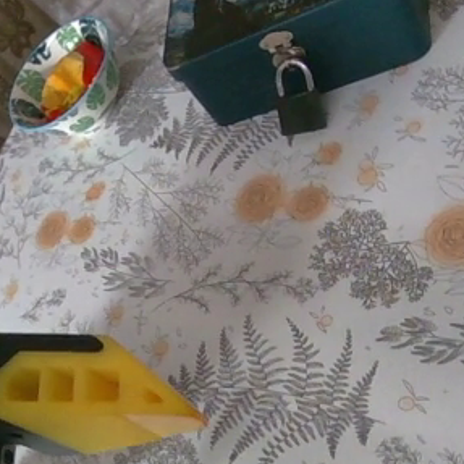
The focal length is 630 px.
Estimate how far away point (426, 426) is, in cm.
33.9
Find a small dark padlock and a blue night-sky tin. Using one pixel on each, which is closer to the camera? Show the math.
Small dark padlock: pixel (298, 104), depth ≈ 44.3 cm
Blue night-sky tin: pixel (301, 15), depth ≈ 40.1 cm
Comparison: 40.1 < 44.3
Closer: blue night-sky tin
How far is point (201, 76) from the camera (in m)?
0.46
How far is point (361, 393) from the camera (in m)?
0.36
